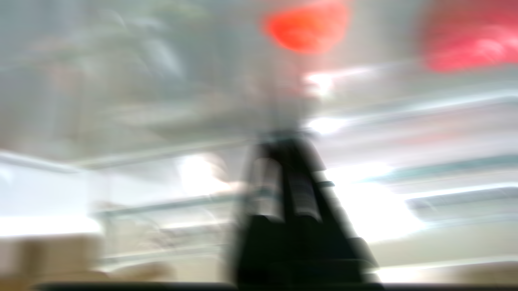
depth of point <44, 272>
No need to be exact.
Somewhere near 1182 mm.
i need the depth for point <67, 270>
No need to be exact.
It's 1160 mm away.
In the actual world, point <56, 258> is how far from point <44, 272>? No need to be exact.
Close to 82 mm.
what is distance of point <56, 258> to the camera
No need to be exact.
The depth is 1181 mm.
